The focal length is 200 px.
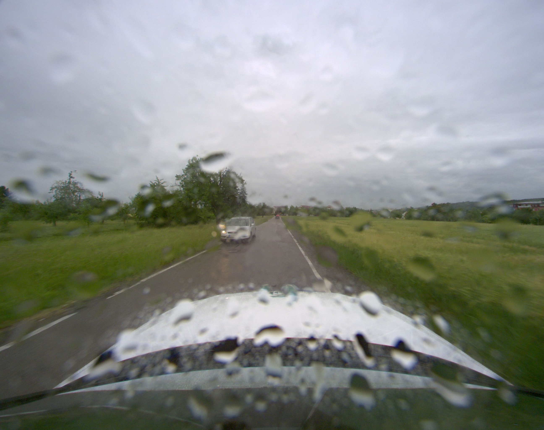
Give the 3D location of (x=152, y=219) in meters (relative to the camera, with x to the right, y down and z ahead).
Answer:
(-20.65, 0.99, 34.12)

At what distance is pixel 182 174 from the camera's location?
2628 cm

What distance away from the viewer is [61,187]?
2619 cm

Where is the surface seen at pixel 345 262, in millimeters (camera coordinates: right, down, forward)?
(2051, 1413, 5967)

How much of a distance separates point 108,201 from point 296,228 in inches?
1003

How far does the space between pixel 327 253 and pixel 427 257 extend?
3.63 meters

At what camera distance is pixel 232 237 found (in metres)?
12.0

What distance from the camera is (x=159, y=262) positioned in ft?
22.1

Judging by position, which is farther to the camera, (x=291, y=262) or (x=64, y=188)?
(x=64, y=188)

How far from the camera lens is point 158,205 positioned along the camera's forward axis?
3087cm

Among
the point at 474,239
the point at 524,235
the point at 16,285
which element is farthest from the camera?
the point at 524,235

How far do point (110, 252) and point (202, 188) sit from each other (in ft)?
62.8

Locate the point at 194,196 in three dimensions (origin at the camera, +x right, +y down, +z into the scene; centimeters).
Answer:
(-931, -192, 2329)

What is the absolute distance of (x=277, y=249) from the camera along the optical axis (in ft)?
30.3

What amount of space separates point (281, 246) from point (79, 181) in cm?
3224

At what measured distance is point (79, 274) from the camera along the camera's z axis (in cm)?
530

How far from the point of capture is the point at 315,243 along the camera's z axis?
32.2ft

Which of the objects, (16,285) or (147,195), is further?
(147,195)

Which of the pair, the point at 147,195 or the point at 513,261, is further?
the point at 147,195

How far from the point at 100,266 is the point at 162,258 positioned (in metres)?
1.58

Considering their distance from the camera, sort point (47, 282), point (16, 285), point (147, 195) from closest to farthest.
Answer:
point (16, 285), point (47, 282), point (147, 195)

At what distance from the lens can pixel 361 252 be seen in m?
6.12

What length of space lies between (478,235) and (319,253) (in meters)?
10.8
